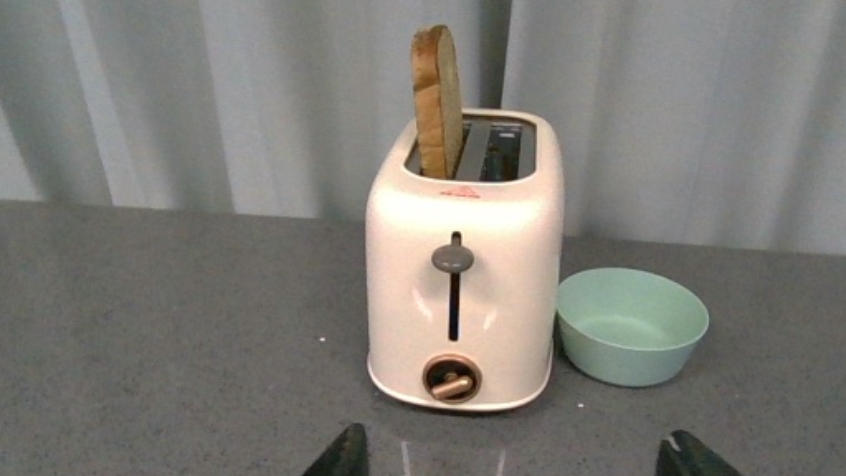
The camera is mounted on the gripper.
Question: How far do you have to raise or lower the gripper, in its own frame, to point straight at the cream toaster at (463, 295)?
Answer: 0.123 m down.

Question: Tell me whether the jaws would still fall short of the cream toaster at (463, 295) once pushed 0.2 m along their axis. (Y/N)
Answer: Y.

